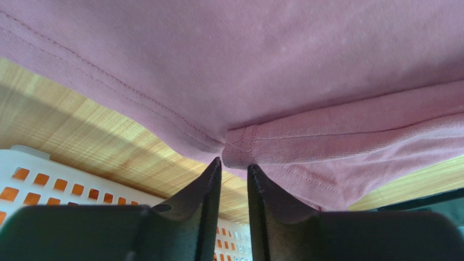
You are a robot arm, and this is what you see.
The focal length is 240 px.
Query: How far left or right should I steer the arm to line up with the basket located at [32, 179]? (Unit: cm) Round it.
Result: 12 centimetres left
